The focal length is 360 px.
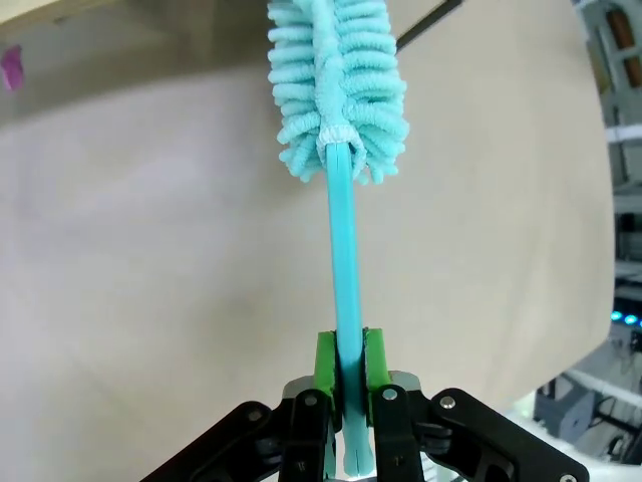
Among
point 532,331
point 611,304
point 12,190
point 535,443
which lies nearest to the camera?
point 535,443

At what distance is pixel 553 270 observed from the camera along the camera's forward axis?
0.406 metres

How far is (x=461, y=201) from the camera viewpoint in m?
0.348

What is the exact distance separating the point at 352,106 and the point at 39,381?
0.336 meters

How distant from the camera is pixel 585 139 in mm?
411

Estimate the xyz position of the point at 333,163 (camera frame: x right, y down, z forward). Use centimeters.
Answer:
(0.4, -3.4, 14.5)

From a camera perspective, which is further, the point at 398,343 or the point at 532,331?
the point at 532,331

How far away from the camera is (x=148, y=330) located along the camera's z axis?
0.270 metres

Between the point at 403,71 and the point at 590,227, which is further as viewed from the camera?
the point at 590,227

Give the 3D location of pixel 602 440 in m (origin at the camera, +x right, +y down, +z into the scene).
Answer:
(2.073, 1.443, 1.852)

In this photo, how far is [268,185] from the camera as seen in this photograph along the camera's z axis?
0.290 m

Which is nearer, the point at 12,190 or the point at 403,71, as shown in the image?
the point at 12,190

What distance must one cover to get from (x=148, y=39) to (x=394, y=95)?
9.09 inches

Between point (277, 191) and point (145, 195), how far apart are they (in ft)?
0.350

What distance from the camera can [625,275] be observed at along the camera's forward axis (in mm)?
1200

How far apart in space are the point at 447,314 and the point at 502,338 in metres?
0.097

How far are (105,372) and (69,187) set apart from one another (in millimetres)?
157

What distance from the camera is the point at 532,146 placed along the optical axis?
375mm

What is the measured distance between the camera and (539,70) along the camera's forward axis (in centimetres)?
37.3

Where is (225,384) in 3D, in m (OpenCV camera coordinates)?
(-0.086, 0.119, 0.293)

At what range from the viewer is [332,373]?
13.0 centimetres

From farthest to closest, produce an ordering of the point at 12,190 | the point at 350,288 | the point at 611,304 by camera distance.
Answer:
the point at 611,304
the point at 12,190
the point at 350,288

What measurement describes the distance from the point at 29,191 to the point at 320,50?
0.260m
